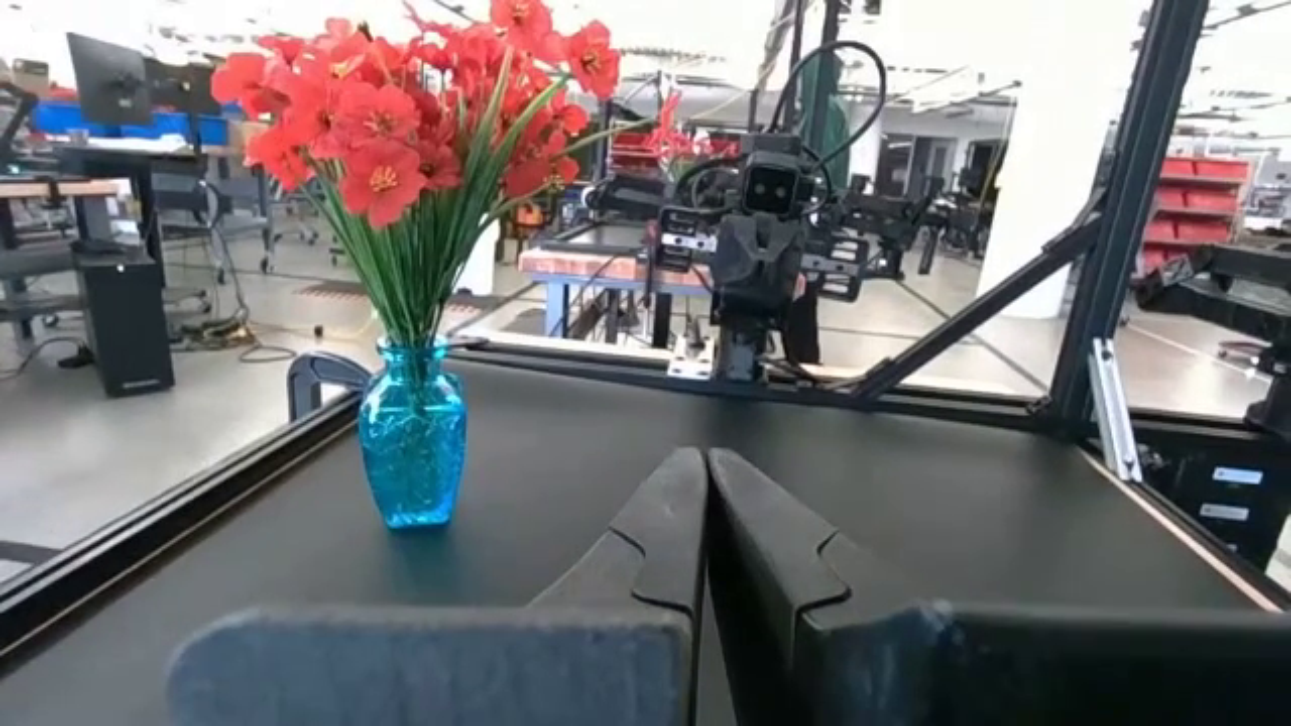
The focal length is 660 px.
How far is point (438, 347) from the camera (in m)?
0.442
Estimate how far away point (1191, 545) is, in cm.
50.4
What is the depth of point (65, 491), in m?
2.116
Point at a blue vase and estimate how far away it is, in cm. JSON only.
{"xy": [414, 406], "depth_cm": 42.8}
